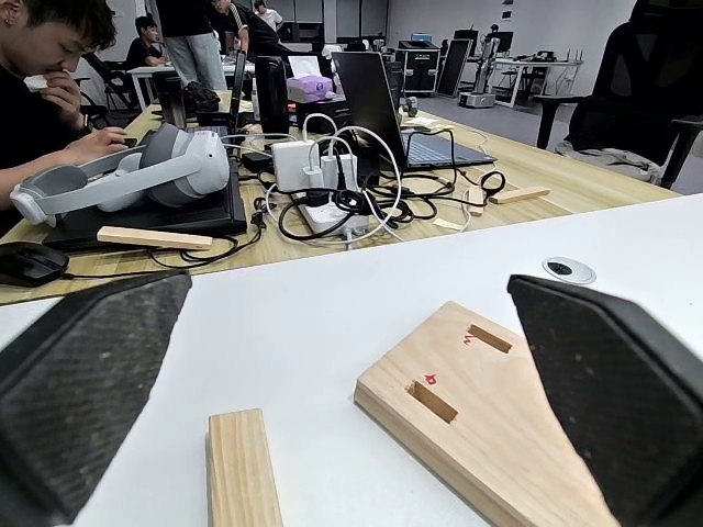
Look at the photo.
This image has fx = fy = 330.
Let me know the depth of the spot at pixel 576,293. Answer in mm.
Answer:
About 67 mm.
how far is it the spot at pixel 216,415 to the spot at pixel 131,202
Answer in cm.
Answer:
About 40.1 cm.
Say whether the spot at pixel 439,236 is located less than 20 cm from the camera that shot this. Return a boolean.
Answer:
False
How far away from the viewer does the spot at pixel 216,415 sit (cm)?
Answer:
About 23.3 cm.
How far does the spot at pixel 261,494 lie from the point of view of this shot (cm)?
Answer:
About 19.3 cm.
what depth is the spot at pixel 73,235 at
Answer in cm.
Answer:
About 44.2 cm.
